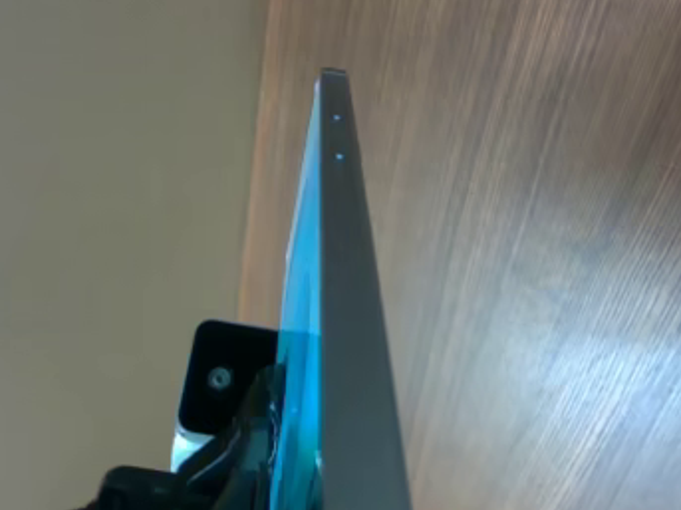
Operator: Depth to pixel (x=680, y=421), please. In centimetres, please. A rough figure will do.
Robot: About 38 centimetres.
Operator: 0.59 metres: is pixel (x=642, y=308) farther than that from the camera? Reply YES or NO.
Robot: NO.
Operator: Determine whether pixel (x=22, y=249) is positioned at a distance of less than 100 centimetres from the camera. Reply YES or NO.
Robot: YES.
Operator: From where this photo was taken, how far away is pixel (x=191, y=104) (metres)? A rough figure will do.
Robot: About 0.54 metres.
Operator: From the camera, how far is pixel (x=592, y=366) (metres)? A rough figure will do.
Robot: About 0.42 metres.
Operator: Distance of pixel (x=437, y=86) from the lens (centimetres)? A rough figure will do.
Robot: About 45 centimetres.
